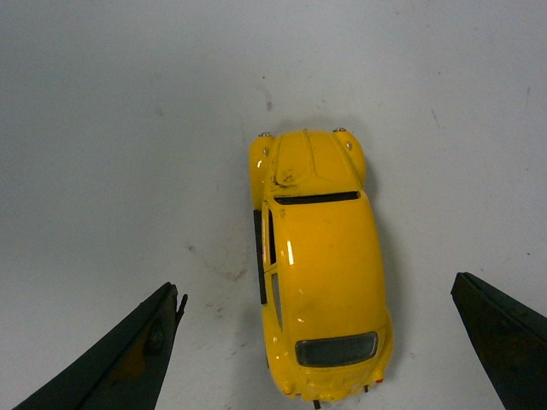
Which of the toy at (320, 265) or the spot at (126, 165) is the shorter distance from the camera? toy at (320, 265)
